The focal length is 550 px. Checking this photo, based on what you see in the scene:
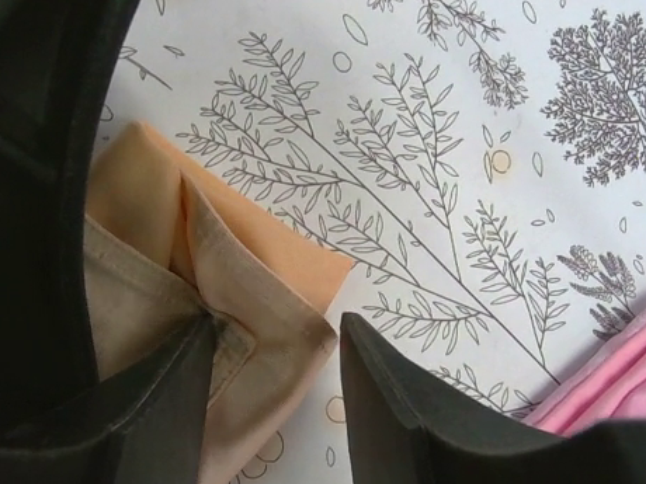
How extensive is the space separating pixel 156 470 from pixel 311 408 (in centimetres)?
9.4

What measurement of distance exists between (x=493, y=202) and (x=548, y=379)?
0.063 meters

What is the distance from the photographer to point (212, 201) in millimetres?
149

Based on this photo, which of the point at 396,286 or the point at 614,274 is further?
the point at 614,274

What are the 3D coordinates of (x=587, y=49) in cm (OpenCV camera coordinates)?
(9.1, -6.7, 19.9)

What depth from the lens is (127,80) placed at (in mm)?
154

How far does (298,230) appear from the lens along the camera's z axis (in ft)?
0.550

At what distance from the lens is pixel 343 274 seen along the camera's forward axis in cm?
16.3

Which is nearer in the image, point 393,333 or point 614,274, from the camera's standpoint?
point 393,333

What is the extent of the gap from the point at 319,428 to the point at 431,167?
8.9cm

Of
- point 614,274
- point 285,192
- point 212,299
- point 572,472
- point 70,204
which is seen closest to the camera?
point 572,472

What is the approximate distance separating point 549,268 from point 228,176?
113 mm

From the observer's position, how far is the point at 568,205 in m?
0.195

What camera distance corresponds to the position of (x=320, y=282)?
159mm

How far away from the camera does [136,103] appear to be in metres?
0.155

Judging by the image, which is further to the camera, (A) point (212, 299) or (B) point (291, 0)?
(B) point (291, 0)

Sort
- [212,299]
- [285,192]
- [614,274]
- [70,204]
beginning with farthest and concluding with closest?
[614,274] > [285,192] > [212,299] > [70,204]

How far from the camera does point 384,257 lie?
6.91 inches

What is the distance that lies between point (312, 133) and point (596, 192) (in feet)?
0.339

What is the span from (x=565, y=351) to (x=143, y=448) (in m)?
0.163

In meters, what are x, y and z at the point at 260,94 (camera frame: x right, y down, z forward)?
(-0.019, -0.044, 0.165)

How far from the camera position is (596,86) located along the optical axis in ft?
0.655

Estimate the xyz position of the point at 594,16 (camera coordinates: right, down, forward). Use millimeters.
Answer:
(94, -79, 200)
